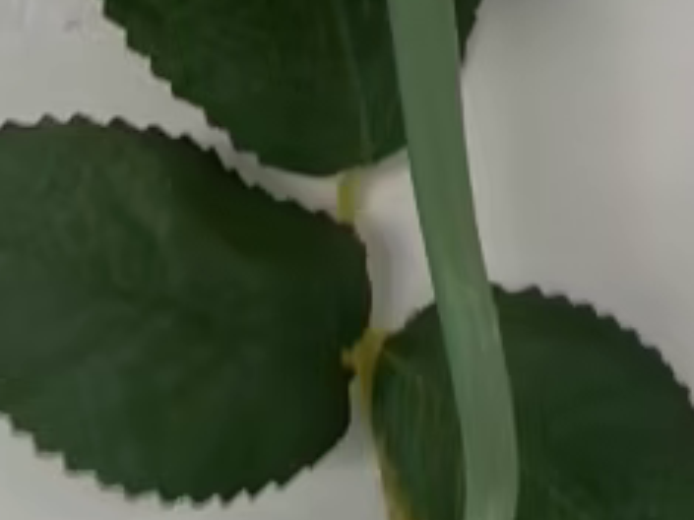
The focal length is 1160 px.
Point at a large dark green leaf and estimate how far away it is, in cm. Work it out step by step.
Location: (134, 311)
Edge pixels: (10, 417), (163, 137)
Size in pixels = sqrt((163 - 10)^2 + (417 - 137)^2) = 319 px
Actual size ≈ 2.9 cm
Depth = focal length * actual size / size in pixels = 1160 * 2.9 / 319 = 10.5 cm
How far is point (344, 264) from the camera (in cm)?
12.1
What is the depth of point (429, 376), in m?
0.123
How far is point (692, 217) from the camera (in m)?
0.130
